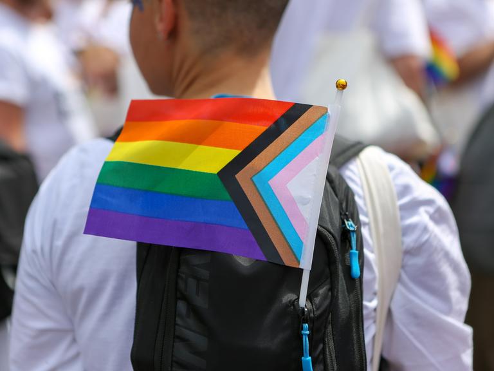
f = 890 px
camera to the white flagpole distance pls 33.3 inches.
